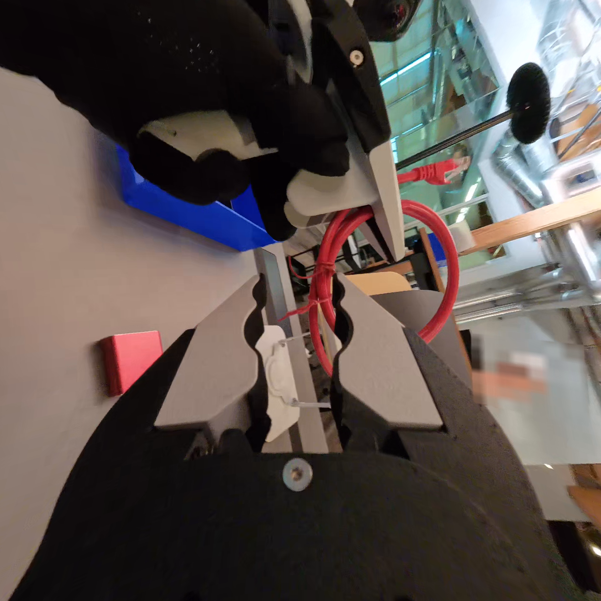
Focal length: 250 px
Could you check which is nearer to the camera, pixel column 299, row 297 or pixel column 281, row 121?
pixel column 281, row 121

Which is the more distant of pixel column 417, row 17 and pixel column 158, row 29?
pixel column 417, row 17

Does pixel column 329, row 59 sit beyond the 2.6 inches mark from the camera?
yes

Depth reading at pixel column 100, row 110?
approximately 4.6 inches

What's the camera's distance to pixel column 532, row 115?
approximately 55.9 inches

